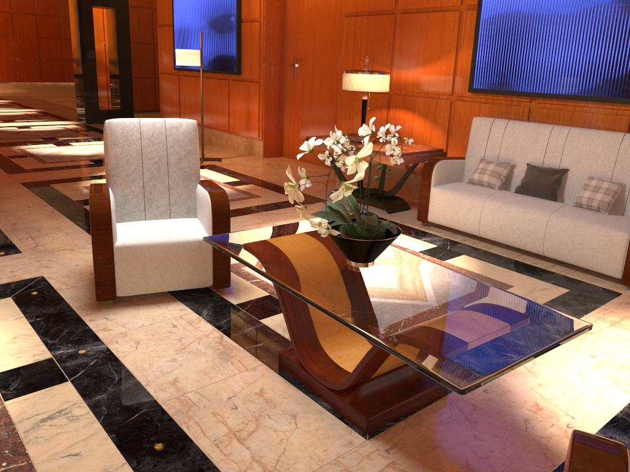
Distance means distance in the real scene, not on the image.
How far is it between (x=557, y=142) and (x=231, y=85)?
16.9 feet

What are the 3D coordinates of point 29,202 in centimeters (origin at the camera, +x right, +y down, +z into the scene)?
(-260, -11, 498)

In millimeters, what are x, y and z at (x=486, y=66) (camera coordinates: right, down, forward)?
(1509, -1302, 4785)

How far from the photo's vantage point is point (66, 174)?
621cm

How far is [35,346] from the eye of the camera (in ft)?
8.33

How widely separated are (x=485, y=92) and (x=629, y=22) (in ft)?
4.01

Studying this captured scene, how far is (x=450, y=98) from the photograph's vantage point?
17.1 ft

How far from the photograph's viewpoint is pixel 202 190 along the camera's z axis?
3.25 meters

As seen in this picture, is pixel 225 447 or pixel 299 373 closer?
pixel 225 447

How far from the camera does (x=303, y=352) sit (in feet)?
7.66

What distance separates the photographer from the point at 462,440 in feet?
6.61

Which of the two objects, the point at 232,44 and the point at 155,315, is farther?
the point at 232,44

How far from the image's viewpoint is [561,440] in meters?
2.04

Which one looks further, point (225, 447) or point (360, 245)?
point (360, 245)

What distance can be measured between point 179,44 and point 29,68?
14.2 meters

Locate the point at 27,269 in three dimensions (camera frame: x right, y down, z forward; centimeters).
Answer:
(-181, 35, 344)

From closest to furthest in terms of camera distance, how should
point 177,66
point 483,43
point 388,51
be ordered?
point 483,43 < point 388,51 < point 177,66

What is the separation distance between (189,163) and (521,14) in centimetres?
302

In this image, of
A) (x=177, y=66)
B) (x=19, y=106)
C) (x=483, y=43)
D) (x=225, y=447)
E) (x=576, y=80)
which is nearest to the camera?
(x=225, y=447)

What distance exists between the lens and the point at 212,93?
8.49m

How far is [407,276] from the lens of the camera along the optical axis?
225 centimetres

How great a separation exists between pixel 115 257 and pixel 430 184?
8.82 feet

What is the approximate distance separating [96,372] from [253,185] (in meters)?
3.80
